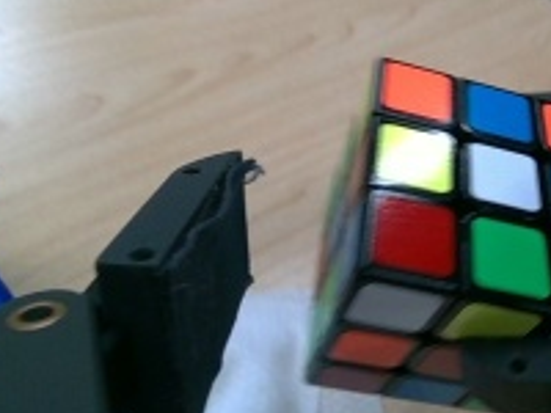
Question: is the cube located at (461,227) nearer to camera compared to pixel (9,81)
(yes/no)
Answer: yes

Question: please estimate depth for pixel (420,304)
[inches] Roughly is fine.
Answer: 4

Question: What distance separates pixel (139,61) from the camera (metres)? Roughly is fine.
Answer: 0.31

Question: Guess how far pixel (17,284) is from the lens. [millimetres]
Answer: 223

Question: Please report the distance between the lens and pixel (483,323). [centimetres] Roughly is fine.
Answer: 10

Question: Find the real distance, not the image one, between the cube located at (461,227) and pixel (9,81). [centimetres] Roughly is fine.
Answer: 25

